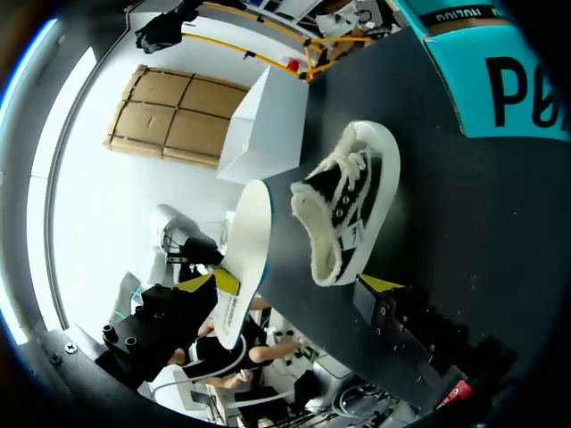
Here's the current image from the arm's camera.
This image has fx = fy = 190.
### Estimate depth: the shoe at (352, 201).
8.6 inches

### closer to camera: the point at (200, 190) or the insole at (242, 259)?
the insole at (242, 259)

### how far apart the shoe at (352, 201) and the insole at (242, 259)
5.9 inches

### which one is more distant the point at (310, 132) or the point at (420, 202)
the point at (310, 132)

